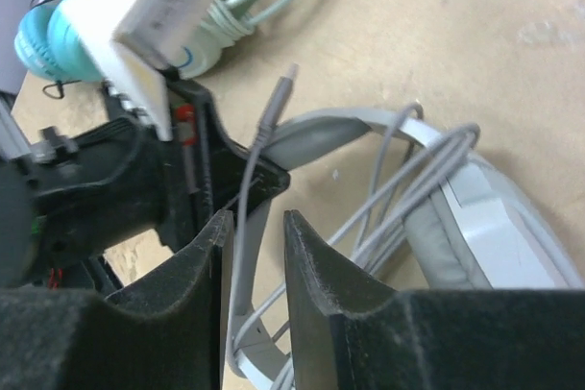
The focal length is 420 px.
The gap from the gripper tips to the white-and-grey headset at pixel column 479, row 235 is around 90 millimetres.
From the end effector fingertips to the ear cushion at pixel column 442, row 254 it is 83 millimetres.
